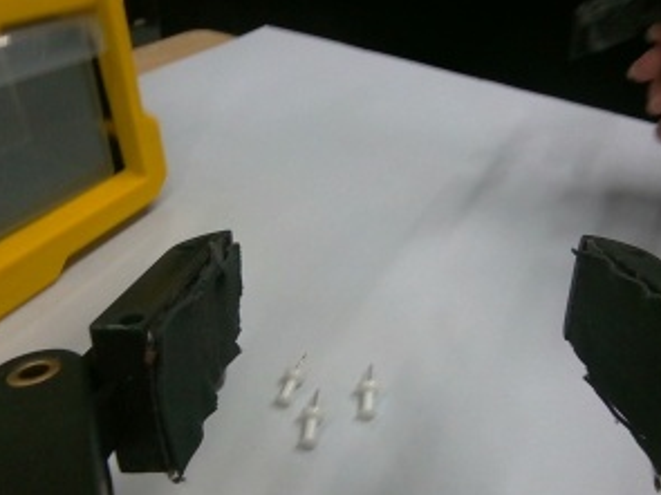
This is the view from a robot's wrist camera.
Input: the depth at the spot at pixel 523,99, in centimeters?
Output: Somewhere near 43.4 cm.
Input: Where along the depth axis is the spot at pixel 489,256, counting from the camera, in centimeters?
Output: Roughly 26.5 cm from the viewpoint.
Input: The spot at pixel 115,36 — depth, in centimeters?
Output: Roughly 21.7 cm.
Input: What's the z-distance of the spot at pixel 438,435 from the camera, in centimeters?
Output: The depth is 18.4 cm.
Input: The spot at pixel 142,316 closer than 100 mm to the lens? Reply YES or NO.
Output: YES
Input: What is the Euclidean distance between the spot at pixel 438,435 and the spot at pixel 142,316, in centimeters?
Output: About 14.7 cm.
